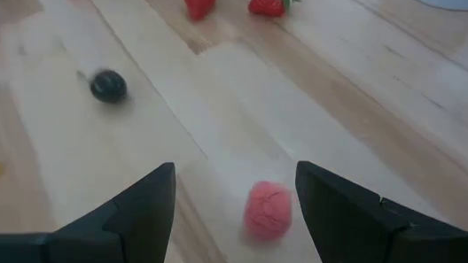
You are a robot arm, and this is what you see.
If the small dark ball near column 108, row 88 tows the pink wrinkled ball near column 268, row 205 behind it, which way is the pair heading in the image, left or right?
Answer: left
Is it wrong to say the small dark ball near column 108, row 88 isn't to the right of the pink wrinkled ball near column 268, row 205?
Answer: no
